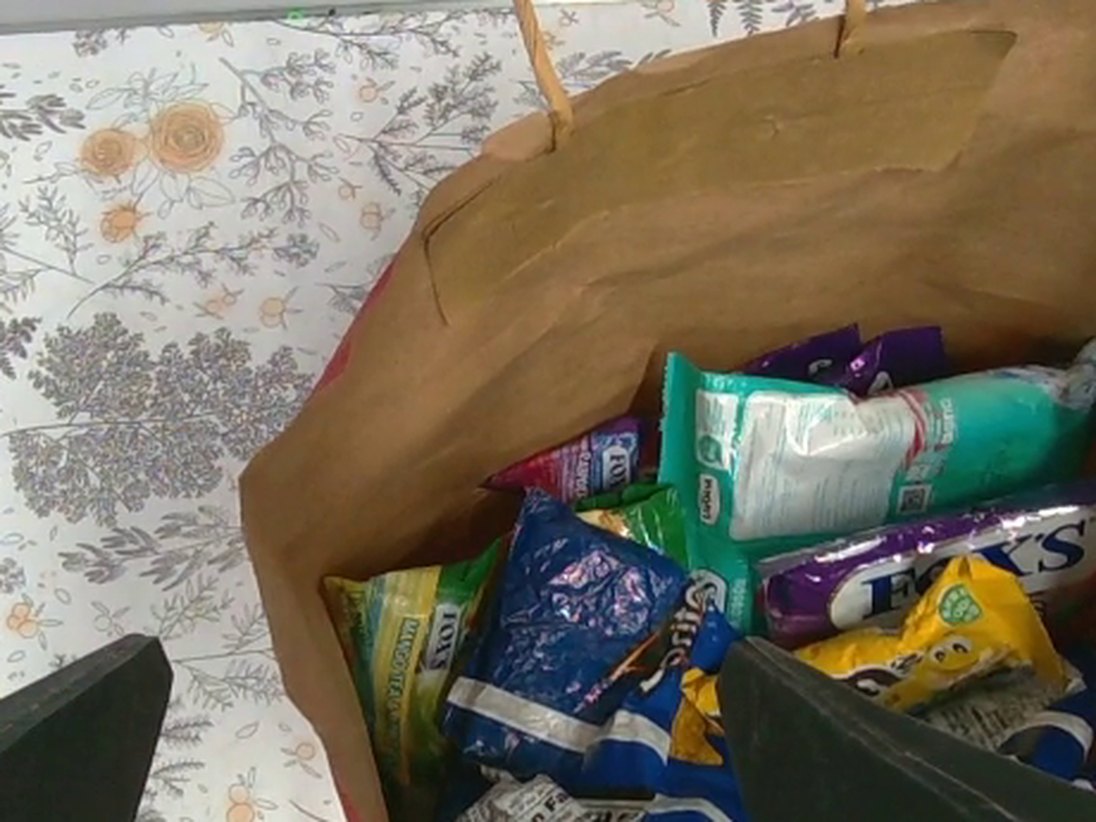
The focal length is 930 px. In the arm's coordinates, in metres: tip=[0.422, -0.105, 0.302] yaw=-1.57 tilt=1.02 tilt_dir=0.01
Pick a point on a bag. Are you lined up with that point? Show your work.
Bag: at (994, 175)
Spot straight below the gripper: (452, 668)
Offset right in the picture ≈ 0.156 m
Offset up in the picture ≈ 0.139 m
Picture right, in the arm's axes = (cos(yaw), sin(yaw)) = (cos(-1.57), sin(-1.57)) = (0.001, -1.000)
Picture up, in the arm's axes = (-sin(yaw), cos(yaw)) = (1.000, 0.001)
Move = offset right × picture right + offset up × picture up = 0.156 × (0.001, -1.000) + 0.139 × (1.000, 0.001) = (0.139, -0.156) m
Goal = tip + move = (0.422, -0.105) + (0.139, -0.156) = (0.561, -0.261) m
Distance to move = √(0.139² + (-0.156)²) = 0.209 m
Lined up (within 0.02 m)? 0.209 ≥ 0.02, so no
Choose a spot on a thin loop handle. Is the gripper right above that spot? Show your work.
Thin loop handle: at (561, 110)
Spot straight below the gripper: (452, 668)
Offset right in the picture ≈ 0.026 m
Offset up in the picture ≈ 0.125 m
Picture right, in the arm's axes = (cos(yaw), sin(yaw)) = (cos(-1.57), sin(-1.57)) = (0.001, -1.000)
Picture up, in the arm's axes = (-sin(yaw), cos(yaw)) = (1.000, 0.001)
Move = offset right × picture right + offset up × picture up = 0.026 × (0.001, -1.000) + 0.125 × (1.000, 0.001) = (0.125, -0.026) m
Goal = tip + move = (0.422, -0.105) + (0.125, -0.026) = (0.547, -0.131) m
Distance to move = √(0.125² + (-0.026)²) = 0.128 m
Lined up (within 0.02 m)? 0.128 ≥ 0.02, so no
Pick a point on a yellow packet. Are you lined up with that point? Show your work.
Yellow packet: at (973, 627)
Spot straight below the gripper: (452, 668)
Offset right in the picture ≈ 0.169 m
Offset up in the picture ≈ 0.013 m
Picture right, in the arm's axes = (cos(yaw), sin(yaw)) = (cos(-1.57), sin(-1.57)) = (0.001, -1.000)
Picture up, in the arm's axes = (-sin(yaw), cos(yaw)) = (1.000, 0.001)
Move = offset right × picture right + offset up × picture up = 0.169 × (0.001, -1.000) + 0.013 × (1.000, 0.001) = (0.013, -0.169) m
Goal = tip + move = (0.422, -0.105) + (0.013, -0.169) = (0.435, -0.274) m
Distance to move = √(0.013² + (-0.169)²) = 0.169 m
Lined up (within 0.02 m)? 0.169 ≥ 0.02, so no
